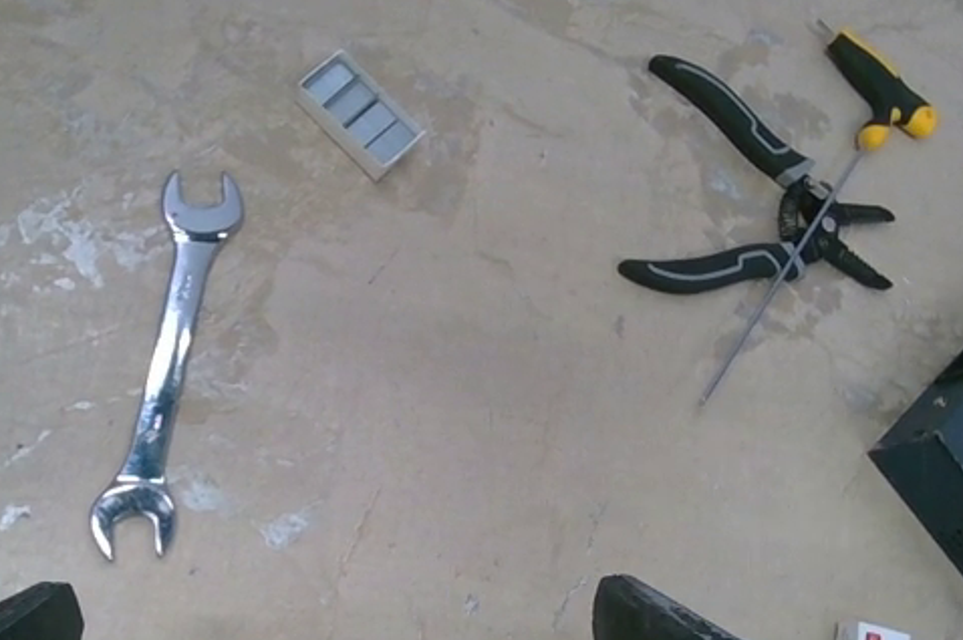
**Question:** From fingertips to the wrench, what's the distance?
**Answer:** 266mm.

